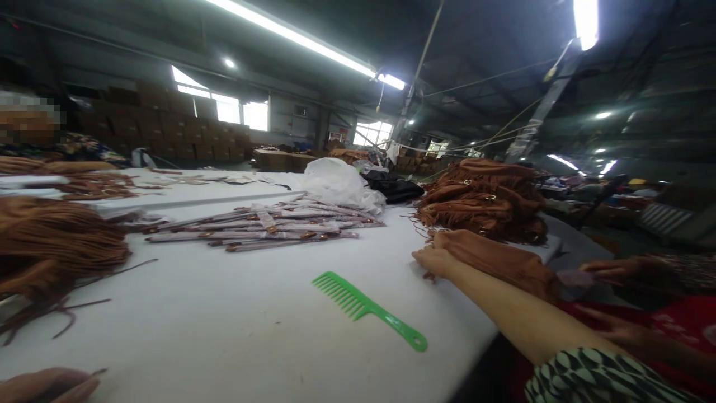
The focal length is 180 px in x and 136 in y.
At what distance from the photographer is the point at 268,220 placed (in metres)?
0.58

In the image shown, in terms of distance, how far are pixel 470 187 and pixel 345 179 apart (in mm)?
617

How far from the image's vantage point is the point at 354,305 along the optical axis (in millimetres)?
347

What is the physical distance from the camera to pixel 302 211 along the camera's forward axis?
69.7 cm

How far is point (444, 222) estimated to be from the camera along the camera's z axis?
828 millimetres

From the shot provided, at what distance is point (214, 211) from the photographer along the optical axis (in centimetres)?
63.0

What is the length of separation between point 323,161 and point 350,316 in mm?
696

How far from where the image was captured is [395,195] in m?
1.10

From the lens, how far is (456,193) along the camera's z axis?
0.89m

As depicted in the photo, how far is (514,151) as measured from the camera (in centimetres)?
106.2

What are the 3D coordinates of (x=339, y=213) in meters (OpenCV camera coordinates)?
(-0.042, 0.066, 0.747)

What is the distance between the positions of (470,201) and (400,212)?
32.2 cm

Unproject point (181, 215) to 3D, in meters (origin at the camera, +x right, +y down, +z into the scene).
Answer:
(-0.543, 0.060, 0.571)

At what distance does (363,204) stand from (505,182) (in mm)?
670

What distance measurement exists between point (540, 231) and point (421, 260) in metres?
0.73

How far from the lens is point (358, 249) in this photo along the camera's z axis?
566 millimetres

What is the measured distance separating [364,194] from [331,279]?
0.54m

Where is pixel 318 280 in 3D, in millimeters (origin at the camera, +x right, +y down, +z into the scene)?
(-71, 238, 404)
